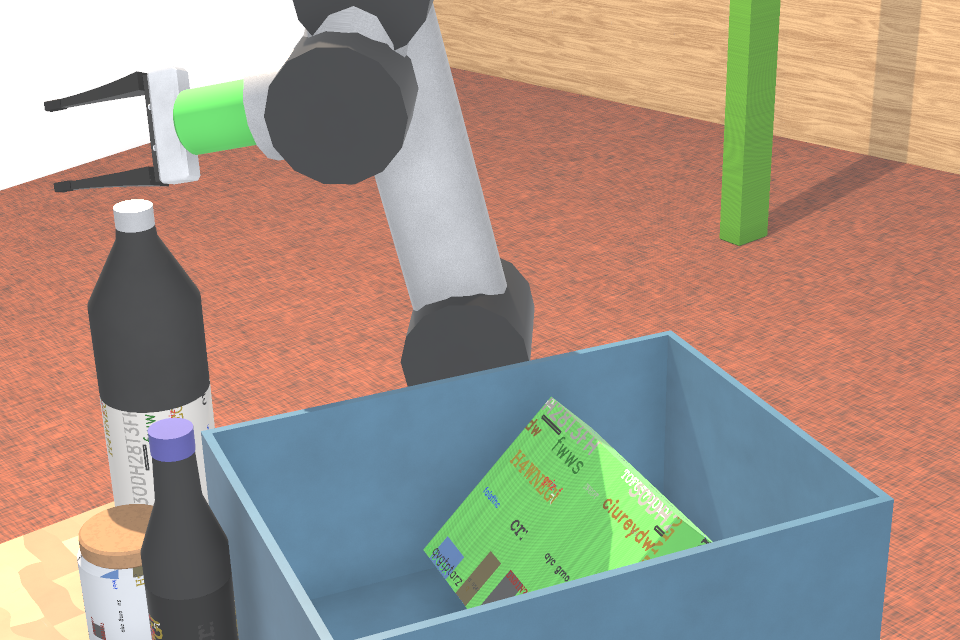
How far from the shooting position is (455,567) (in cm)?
121.1

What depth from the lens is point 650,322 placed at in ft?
10.770

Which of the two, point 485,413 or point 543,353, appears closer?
point 485,413

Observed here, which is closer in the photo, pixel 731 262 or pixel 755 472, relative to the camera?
pixel 755 472

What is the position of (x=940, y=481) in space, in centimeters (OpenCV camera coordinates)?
(78.3, 27.5, 267.1)

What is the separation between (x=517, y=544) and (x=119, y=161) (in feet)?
11.027

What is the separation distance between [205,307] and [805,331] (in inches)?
50.32

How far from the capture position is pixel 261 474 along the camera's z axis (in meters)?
1.194

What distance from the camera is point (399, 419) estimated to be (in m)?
1.225

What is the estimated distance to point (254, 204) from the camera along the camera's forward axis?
3985mm

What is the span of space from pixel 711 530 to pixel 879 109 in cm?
308.0

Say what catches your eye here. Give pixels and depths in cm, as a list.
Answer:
- box (555, 515): 116.4 cm

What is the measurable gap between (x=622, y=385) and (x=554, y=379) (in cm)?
6.5

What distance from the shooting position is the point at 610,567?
3.593 feet

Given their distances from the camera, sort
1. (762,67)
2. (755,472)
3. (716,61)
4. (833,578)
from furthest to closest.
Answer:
(716,61)
(762,67)
(755,472)
(833,578)

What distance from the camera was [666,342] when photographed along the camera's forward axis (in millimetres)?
1302

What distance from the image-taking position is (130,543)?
1.161 m

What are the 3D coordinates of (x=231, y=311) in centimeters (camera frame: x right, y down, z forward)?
(-53.6, -1.8, 338.3)
